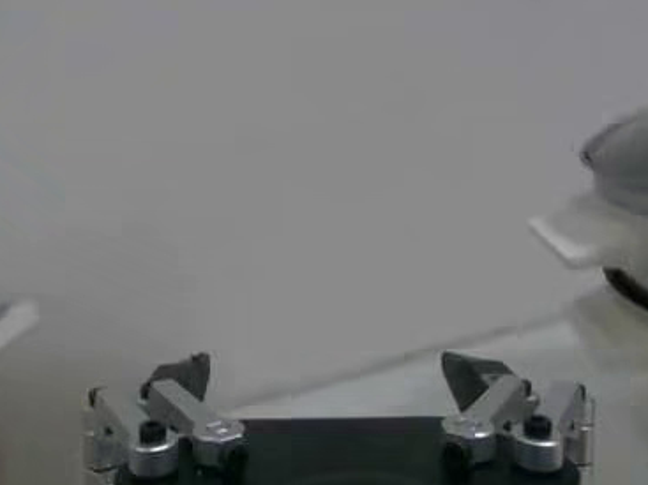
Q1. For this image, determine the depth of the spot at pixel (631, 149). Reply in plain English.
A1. Around 37.3 cm.

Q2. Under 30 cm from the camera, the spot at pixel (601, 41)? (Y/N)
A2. N.

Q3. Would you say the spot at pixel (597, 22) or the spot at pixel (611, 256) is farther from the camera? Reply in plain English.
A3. That would be the spot at pixel (597, 22).

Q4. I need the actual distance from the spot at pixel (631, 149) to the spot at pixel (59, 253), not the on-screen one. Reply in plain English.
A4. They're about 58.9 cm apart.

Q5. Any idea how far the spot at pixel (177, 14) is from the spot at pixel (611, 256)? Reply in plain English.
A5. About 49.0 cm apart.

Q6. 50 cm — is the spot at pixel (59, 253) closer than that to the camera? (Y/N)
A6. N.

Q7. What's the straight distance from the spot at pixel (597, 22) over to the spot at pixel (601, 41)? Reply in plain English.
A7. Straight line: 1.9 cm.

